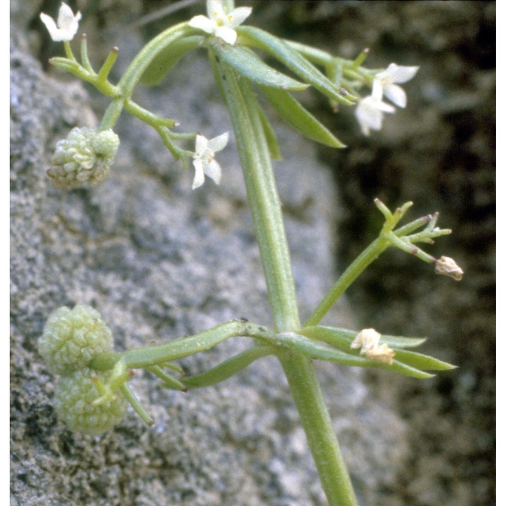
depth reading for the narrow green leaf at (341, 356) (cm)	4.0
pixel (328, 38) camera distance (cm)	6.0
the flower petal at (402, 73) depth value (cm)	4.9
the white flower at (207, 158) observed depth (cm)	4.4
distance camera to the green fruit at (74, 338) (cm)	4.0
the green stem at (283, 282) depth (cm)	4.4
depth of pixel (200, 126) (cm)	5.9
